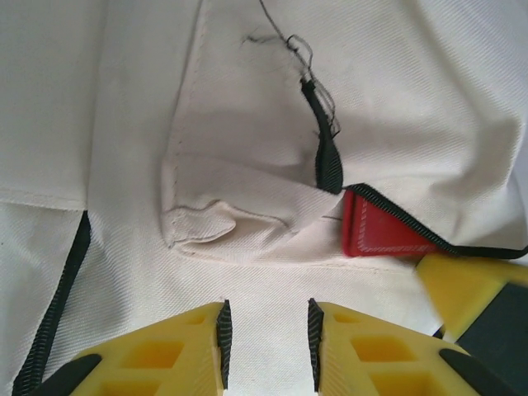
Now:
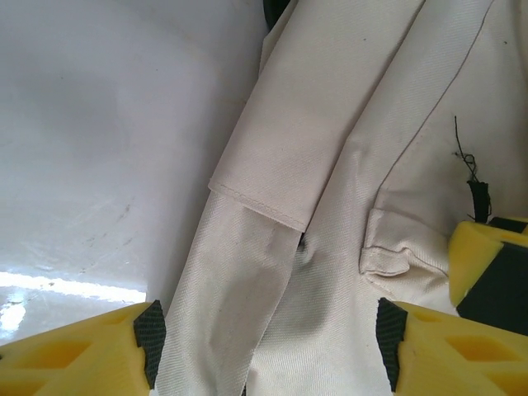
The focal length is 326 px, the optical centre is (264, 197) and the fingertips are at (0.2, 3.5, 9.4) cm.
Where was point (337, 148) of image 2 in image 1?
[91, 83]
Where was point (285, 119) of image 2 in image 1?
out of view
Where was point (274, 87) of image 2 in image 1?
out of view
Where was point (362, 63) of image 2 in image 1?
out of view
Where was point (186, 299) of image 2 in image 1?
out of view
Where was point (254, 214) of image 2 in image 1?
out of view
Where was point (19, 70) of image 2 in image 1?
out of view
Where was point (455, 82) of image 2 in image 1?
out of view
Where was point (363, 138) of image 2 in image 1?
[117, 59]
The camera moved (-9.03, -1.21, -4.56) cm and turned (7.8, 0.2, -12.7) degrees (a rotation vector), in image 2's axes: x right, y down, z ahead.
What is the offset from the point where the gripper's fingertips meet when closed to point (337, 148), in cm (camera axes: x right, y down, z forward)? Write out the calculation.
Same point in image 1: (91, 83)
Lens distortion: small
Without the rotation = (91, 83) rotated by (-7.8, -0.2, 12.7) degrees = (120, 97)
Parallax in x = 120 − 337 = -217 px
Pixels from centre = 120 − 264 = -144 px
Depth = (focal length × move right − pixels from centre × move ahead) ÷ parallax = (326 × (-9.03) − (-144) × (-4.56)) ÷ (-217) = (-2943.78 − 656.64) ÷ (-217) = -3600.42 ÷ (-217) = 16.6 cm
Right of the camera = (x − centre x) × depth ÷ focal length = (337 − 264) × 16.6 ÷ 326 = 3.7 cm
Down from the camera = (y − centre y) × depth ÷ focal length = (148 − 197) × 16.6 ÷ 326 = -2.5 cm
From the fingertips = (right, down, depth) − fingertips = (3.7, -2.5, 16.6) − (0.2, 3.5, 9.4) = (3.5, -6.0, 7.2) cm
Is that point where the fingertips would close? no
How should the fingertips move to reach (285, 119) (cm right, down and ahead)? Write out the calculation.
Same point in image 1: out of view, so can't triangulate
Estimated depth ≈ 15.0 cm
Right of the camera = (x − centre x) × depth ÷ focal length = (285 − 264) × 15.0 ÷ 326 = 1.0 cm
Down from the camera = (y − centre y) × depth ÷ focal length = (119 − 197) × 15.0 ÷ 326 = -3.6 cm
From the fingertips = (right, down, depth) − fingertips = (1.0, -3.6, 15.0) − (0.2, 3.5, 9.4) = (0.8, -7.1, 5.6) cm
Is that point where the fingertips would close? no
